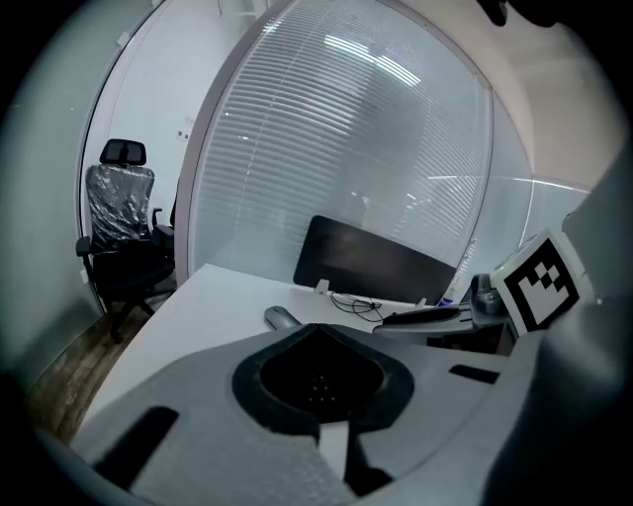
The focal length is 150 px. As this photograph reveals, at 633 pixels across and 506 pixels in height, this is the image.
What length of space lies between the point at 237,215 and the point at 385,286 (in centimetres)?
58.1

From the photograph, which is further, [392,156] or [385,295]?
[385,295]

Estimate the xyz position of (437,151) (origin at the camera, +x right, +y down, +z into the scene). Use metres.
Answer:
(0.492, -0.410, 0.432)

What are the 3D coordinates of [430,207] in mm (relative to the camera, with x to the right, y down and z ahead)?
(467, -187, 505)

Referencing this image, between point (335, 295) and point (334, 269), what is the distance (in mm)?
109

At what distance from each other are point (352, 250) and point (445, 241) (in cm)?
50.7

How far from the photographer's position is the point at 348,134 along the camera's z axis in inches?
15.21

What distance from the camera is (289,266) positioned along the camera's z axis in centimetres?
49.2

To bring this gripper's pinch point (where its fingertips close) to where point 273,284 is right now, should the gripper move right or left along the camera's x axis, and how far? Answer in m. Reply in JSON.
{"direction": "left", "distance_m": 0.147}

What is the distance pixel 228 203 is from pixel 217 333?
359 millimetres

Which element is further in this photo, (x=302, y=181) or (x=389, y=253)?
(x=389, y=253)

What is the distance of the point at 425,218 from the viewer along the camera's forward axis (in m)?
0.52

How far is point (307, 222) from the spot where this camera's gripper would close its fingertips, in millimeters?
382

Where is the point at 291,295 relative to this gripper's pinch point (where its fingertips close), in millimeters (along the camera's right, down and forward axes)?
(-84, 80, 335)

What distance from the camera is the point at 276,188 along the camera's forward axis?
1.358 ft

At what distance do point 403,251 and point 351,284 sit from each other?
225 millimetres

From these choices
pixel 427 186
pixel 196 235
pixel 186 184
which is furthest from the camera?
pixel 427 186

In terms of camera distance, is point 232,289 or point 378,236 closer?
point 232,289

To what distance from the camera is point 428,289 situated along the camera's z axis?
605mm

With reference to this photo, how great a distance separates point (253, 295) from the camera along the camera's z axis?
0.39m

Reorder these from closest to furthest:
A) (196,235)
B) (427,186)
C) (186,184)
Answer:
(186,184), (196,235), (427,186)

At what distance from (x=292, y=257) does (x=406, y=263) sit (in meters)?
0.43

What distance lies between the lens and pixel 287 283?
0.50 meters

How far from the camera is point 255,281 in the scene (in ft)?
1.49

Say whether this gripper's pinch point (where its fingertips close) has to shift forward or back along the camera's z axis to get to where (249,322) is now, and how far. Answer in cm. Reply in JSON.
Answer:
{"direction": "forward", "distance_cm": 18.8}

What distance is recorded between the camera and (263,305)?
0.36 metres

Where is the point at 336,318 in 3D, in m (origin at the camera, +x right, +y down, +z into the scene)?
(0.060, 0.191, 0.408)
